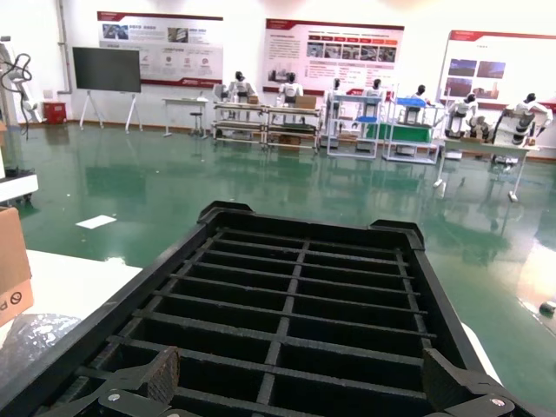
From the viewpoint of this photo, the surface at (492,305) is 200cm away.
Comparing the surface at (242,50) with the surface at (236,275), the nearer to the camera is the surface at (236,275).
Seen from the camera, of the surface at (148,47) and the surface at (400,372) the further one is the surface at (148,47).
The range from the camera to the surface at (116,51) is 624cm.
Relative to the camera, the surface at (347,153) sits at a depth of 575cm.
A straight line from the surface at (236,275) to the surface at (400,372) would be 22cm long.
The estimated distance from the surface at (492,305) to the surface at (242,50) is 565cm.
